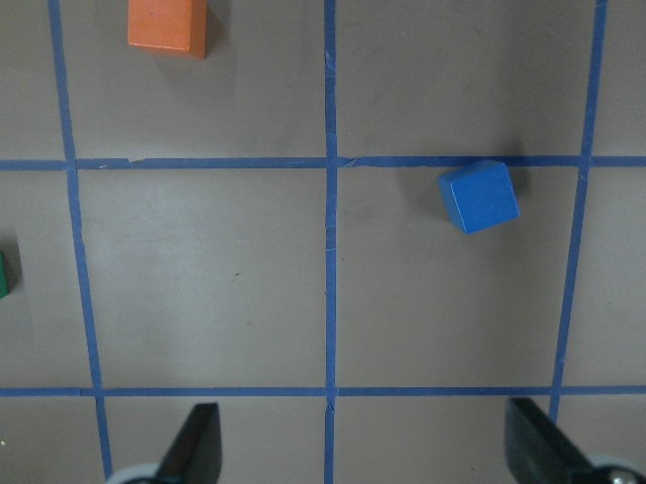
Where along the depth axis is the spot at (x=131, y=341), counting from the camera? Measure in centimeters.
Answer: 48.0 centimeters.
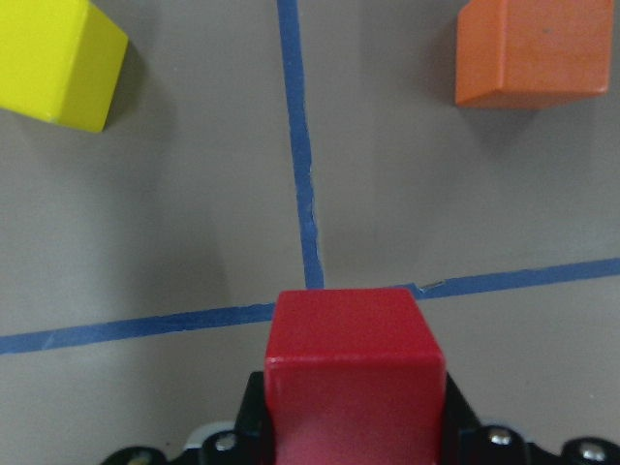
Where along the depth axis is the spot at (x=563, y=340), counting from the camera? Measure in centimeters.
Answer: 23.8 centimeters.
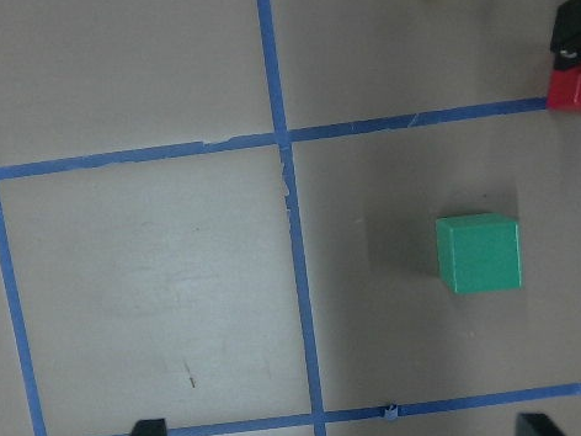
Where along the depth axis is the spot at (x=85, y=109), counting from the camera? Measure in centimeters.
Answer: 45.1 centimeters.
